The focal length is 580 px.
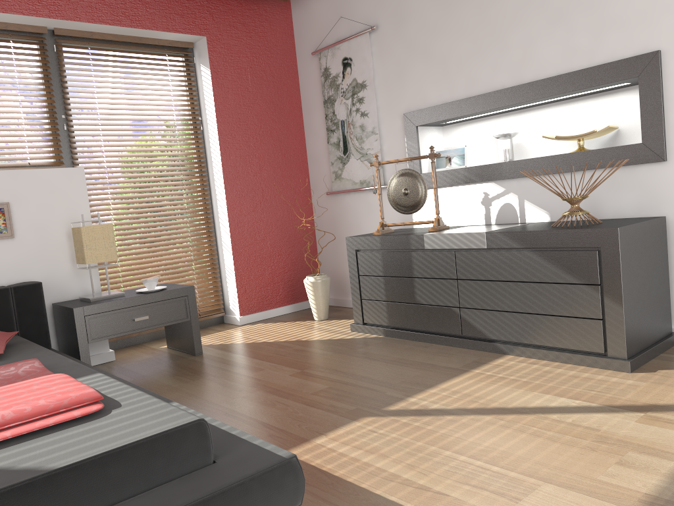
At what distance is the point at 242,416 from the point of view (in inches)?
94.2

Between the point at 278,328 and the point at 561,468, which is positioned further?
the point at 278,328

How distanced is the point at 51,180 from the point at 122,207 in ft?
1.99

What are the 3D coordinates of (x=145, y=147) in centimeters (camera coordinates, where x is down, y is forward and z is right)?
(-75, 413, -136)

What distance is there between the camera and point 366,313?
143 inches

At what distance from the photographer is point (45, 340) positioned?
322 centimetres

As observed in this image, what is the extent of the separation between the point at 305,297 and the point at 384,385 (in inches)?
87.0

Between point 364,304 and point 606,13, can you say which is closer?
point 606,13

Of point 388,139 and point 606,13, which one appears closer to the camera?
point 606,13

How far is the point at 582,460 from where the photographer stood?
1.72m

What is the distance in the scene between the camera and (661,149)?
2.74 meters

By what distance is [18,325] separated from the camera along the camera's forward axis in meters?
3.13

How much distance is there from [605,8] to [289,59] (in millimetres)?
2490

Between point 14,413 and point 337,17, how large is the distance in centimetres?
356

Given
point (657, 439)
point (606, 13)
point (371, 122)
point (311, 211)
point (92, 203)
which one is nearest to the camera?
point (657, 439)

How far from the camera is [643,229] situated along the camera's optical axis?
8.39ft

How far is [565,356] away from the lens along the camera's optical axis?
8.64 feet

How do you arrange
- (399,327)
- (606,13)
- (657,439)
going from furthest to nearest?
(399,327), (606,13), (657,439)

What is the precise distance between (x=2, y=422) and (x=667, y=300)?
2.71 m

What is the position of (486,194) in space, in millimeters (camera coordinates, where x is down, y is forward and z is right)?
(-351, 3517, 902)

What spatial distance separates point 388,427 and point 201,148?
114 inches

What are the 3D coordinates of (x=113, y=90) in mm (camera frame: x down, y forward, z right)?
(-1107, 3983, -1525)

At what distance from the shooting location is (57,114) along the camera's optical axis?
147 inches
